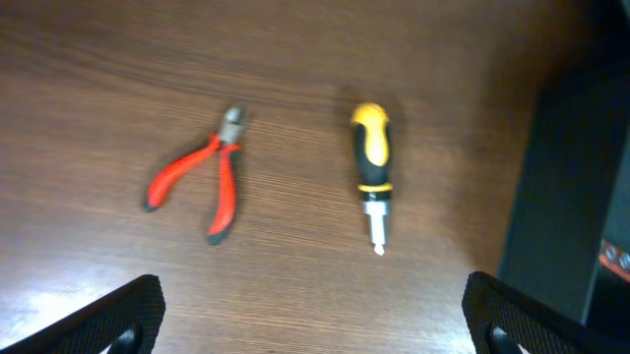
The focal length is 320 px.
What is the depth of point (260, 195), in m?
0.26
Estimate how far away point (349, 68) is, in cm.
26.8
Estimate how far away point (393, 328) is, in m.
0.27
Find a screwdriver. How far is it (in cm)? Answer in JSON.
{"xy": [370, 119], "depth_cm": 23.9}
